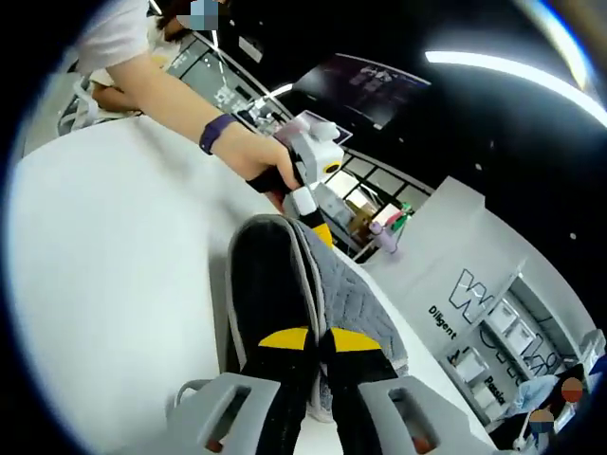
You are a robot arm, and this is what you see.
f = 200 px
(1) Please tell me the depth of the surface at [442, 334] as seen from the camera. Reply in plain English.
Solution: From where the picture was taken, the surface at [442, 334] is about 191.2 cm away.
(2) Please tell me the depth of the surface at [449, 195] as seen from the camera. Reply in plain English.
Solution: From where the picture was taken, the surface at [449, 195] is about 243.4 cm away.
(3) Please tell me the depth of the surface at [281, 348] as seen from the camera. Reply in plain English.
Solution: From where the picture was taken, the surface at [281, 348] is about 8.2 cm away.
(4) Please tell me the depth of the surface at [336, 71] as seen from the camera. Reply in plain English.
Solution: From where the picture was taken, the surface at [336, 71] is about 72.1 cm away.
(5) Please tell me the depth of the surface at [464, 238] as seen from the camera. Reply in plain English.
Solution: From where the picture was taken, the surface at [464, 238] is about 215.1 cm away.
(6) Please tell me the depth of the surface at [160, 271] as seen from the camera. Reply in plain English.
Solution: From where the picture was taken, the surface at [160, 271] is about 11.0 cm away.
